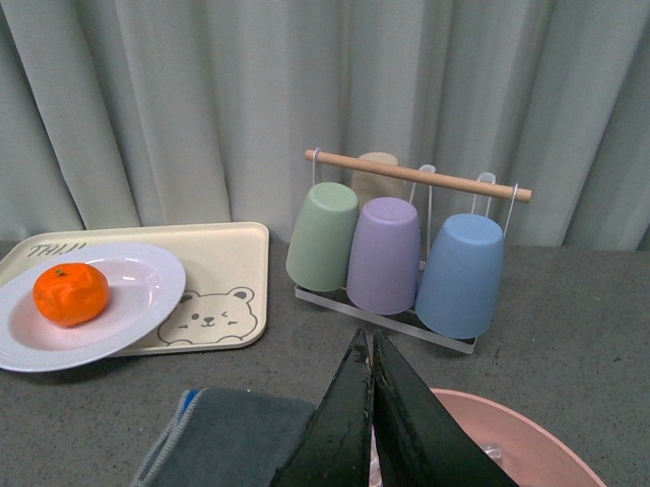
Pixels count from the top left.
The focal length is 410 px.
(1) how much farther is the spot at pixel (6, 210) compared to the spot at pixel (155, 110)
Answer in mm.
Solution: 92 millimeters
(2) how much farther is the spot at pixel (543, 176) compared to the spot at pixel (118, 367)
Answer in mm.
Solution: 170 millimeters
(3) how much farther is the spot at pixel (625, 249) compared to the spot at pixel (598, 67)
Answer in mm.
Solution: 134 millimeters
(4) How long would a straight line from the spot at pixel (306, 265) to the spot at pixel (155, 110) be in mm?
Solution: 298 millimeters
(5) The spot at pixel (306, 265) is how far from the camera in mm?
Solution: 446 millimeters
